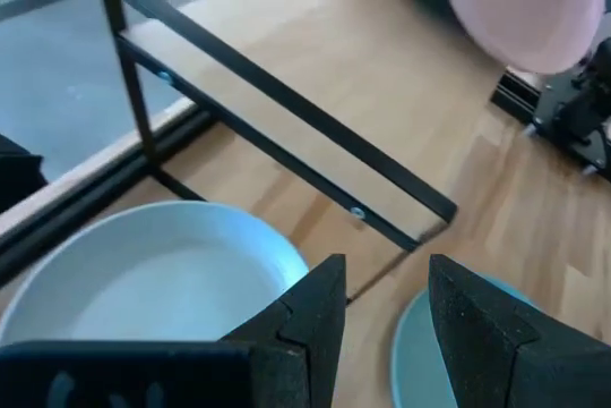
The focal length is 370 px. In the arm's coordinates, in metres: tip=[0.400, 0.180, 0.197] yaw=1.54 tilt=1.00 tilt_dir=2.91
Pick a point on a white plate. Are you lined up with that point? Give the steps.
White plate: at (166, 273)
Going straight down, the gripper lands at: (288, 386)
Gap right in the picture ≈ -0.103 m
Gap up in the picture ≈ 0.072 m
Picture right, in the arm's axes = (cos(yaw), sin(yaw)) = (cos(1.54), sin(1.54)) = (0.031, 1.000)
Picture up, in the arm's axes = (-sin(yaw), cos(yaw)) = (-1.000, 0.031)
Move = gap right * picture right + gap up * picture up = -0.103 * (0.031, 1.000) + 0.072 * (-1.000, 0.031) = (-0.075, -0.101) m
Goal = tip + move = (0.400, 0.180) + (-0.075, -0.101) = (0.325, 0.079) m
Distance to move = sqrt((-0.075)^2 + (-0.101)^2) = 0.126 m
Lined up (within 0.02 m)? 0.126 >= 0.02, so no
